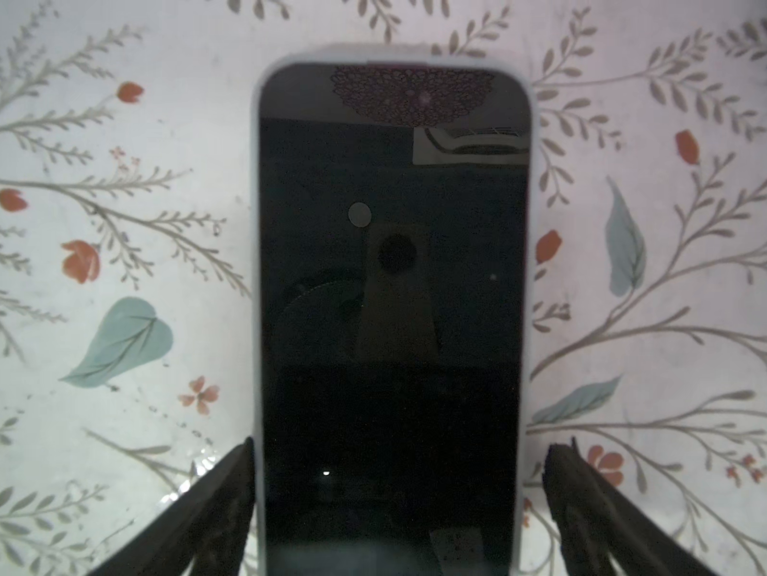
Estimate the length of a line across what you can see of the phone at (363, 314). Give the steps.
Real size ≈ 7.8 cm
Opposite edges: (259, 314), (526, 314)
Apparent size = 526 - 259 = 267 px
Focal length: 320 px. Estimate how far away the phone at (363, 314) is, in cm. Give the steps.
Depth = focal length × real size / apparent size = 320 × 7.8 / 267 = 9.3 cm
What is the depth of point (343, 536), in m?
0.095
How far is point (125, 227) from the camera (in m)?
0.095
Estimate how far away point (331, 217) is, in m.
0.092
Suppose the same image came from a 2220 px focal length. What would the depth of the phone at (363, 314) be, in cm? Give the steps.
Depth = focal length × real size / apparent size = 2220 × 7.8 / 267 = 64.9 cm
